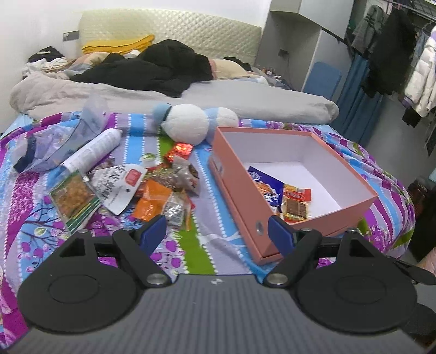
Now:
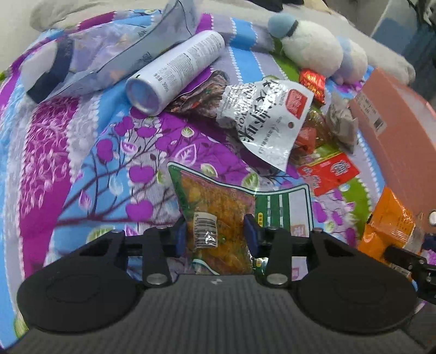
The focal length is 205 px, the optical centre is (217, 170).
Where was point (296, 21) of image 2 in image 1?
[169, 108]
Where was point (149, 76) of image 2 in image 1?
[67, 164]
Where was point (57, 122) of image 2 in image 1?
[28, 185]
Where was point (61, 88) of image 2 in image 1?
[30, 166]
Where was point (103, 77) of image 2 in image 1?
[50, 163]
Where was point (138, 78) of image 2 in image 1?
[63, 164]
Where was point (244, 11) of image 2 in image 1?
[144, 104]
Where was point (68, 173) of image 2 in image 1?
[32, 208]
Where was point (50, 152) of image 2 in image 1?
[25, 198]
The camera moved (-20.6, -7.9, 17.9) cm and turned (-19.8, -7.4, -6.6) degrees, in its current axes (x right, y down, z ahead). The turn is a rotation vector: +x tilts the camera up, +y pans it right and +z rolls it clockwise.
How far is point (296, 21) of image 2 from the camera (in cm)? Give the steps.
Match in image 1: (169, 108)
Lens distortion: too large to triangulate
Depth ≈ 32.0 cm
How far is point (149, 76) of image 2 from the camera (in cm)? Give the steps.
Match in image 1: (67, 164)
Lens distortion: too large to triangulate
Depth ≈ 20.5 cm
